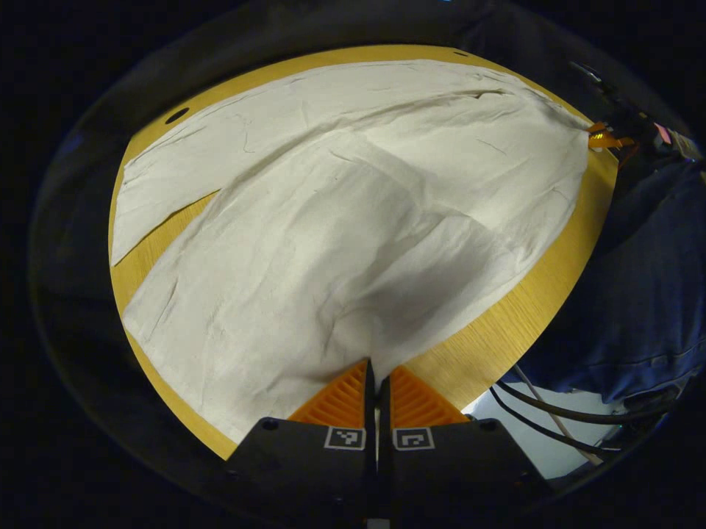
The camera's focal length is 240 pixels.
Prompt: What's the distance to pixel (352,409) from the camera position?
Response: 8cm from the camera.

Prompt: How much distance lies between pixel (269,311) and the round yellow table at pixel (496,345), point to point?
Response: Close to 14cm.

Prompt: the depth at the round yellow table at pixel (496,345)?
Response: It's 12cm away.

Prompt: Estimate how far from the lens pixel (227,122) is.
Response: I'd estimate 21cm.

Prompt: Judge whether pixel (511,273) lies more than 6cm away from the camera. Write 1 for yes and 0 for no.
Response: 1

